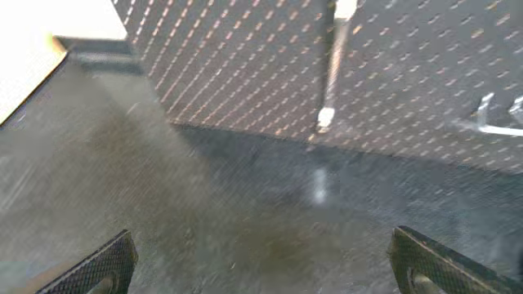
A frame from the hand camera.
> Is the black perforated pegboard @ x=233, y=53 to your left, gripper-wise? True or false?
true
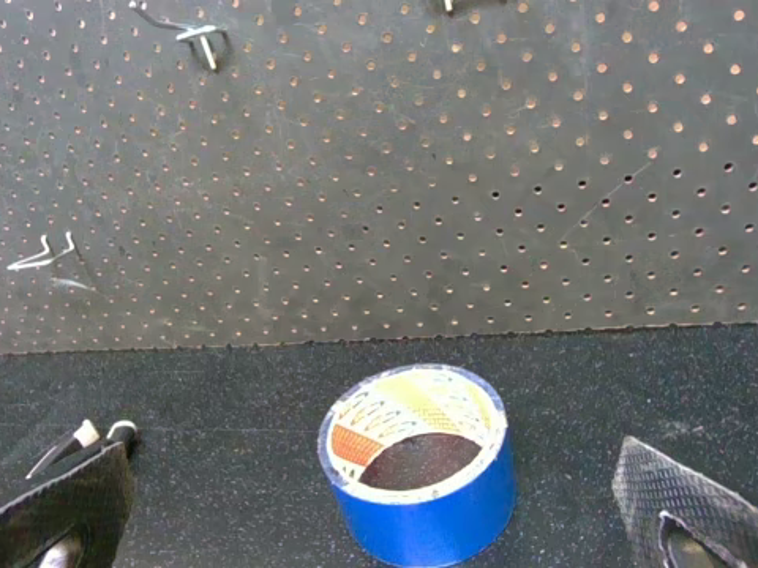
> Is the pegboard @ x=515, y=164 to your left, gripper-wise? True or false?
false
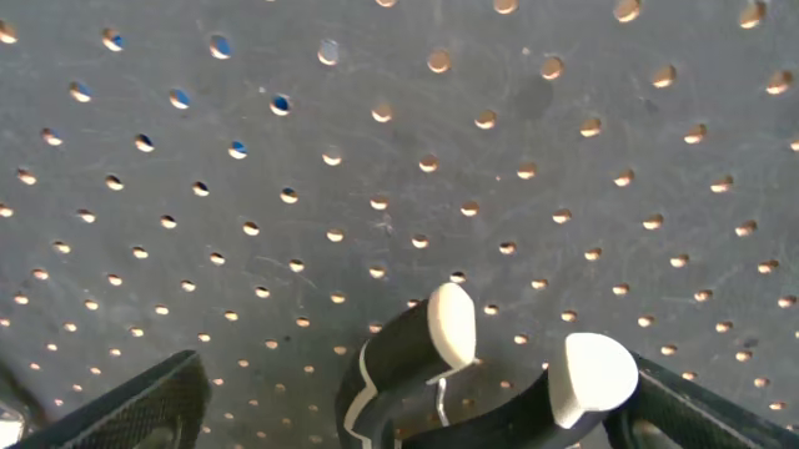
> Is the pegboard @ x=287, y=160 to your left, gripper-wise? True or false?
true
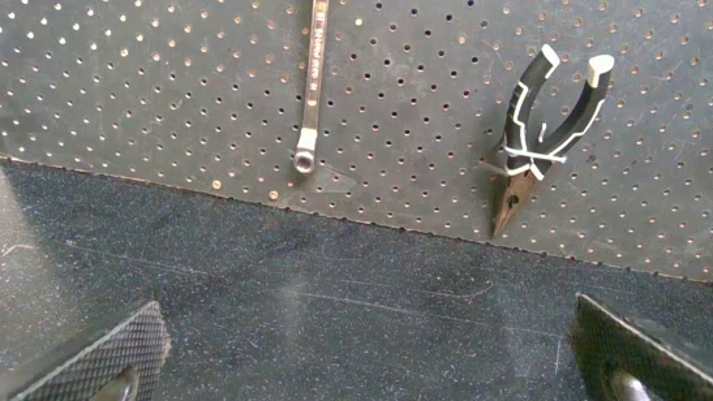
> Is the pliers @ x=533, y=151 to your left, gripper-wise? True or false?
false
